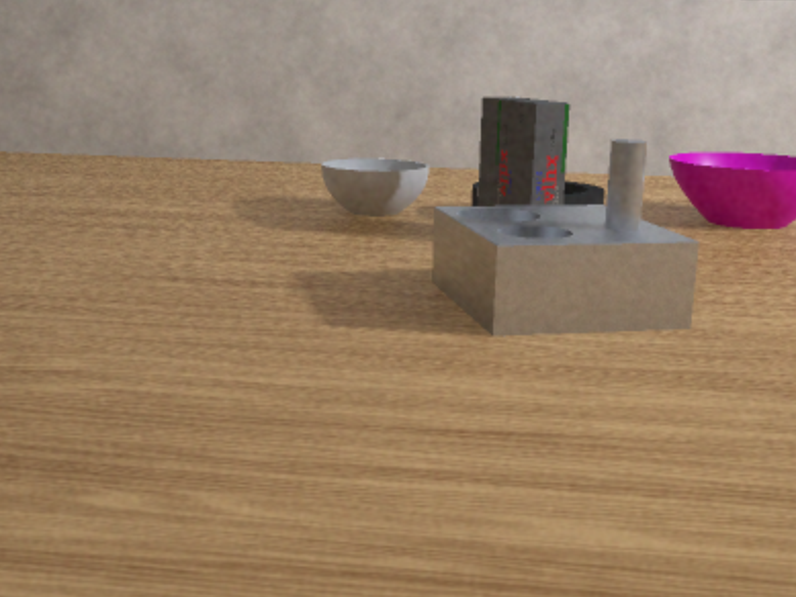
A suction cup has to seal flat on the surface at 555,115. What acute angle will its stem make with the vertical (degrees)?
89 deg
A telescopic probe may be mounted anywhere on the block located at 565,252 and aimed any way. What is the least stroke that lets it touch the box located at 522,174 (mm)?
86 mm
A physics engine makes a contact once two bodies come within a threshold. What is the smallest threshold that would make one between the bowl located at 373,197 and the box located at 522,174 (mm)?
65 mm
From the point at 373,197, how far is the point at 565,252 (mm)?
323 mm
